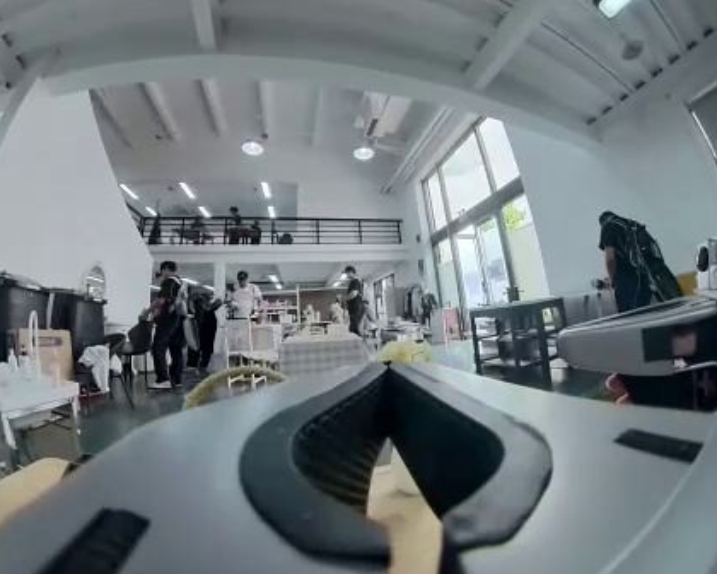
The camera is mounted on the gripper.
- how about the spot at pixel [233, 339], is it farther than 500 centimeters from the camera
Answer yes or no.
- no
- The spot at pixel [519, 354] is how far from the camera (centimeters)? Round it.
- 226 centimeters
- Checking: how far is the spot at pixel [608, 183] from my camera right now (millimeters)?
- 1953 millimeters
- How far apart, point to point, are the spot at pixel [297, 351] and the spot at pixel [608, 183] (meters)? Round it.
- 3.54 meters
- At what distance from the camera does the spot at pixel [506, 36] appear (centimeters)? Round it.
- 105 centimeters
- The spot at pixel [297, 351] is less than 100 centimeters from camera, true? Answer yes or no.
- no
